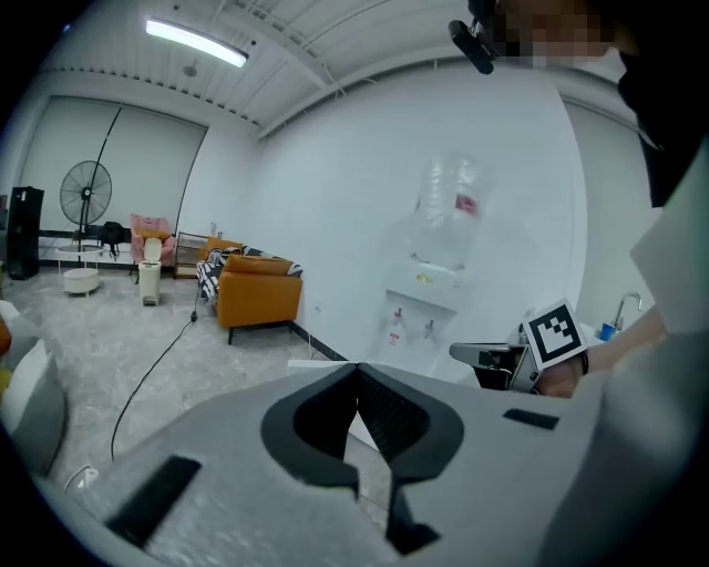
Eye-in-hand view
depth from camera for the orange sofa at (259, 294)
Looks like 1.18 metres.
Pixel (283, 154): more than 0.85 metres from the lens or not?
yes
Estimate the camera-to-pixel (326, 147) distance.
That's 1.40 metres.
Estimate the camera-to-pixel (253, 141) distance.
2.28 metres, roughly.
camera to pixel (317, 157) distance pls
Maybe 1.46 metres.
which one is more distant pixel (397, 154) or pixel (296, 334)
I think pixel (296, 334).
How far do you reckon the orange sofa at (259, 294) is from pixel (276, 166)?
That's roughly 1.95 metres.
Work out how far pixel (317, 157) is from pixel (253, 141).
About 2.20 metres, straight-line.
